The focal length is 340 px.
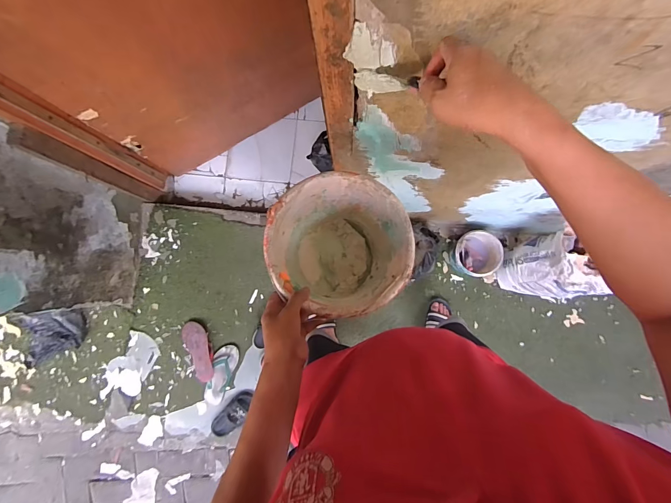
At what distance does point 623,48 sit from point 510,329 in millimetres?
1231

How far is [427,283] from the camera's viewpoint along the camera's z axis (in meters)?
1.41

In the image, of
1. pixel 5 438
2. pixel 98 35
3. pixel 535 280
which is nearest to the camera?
pixel 98 35

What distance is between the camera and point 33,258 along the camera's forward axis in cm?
102.4

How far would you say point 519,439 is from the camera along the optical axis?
10.07 inches

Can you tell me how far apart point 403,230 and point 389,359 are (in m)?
0.23

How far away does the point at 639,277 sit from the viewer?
29.6 centimetres

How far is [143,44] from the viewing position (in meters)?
0.91

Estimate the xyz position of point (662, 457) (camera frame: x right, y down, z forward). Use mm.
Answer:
(222, 140, 234)

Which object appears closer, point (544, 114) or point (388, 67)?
point (544, 114)

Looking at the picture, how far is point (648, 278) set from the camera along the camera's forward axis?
0.29m

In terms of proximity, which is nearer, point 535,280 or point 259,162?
point 535,280

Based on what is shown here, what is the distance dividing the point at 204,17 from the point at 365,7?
797 mm

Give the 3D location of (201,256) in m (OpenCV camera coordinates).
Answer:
(-0.578, 0.022, 1.490)

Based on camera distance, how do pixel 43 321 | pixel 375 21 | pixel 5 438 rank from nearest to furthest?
pixel 375 21 < pixel 43 321 < pixel 5 438

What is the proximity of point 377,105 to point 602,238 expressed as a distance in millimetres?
378

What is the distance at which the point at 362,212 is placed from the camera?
2.175 feet

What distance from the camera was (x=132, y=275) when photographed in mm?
1482

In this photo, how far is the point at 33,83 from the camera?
84.9 centimetres

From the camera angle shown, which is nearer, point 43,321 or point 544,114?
point 544,114

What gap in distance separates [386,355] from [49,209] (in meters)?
1.15

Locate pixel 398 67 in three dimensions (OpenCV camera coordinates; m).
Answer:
(0.084, -0.245, 0.458)

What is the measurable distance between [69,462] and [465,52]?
2.32m
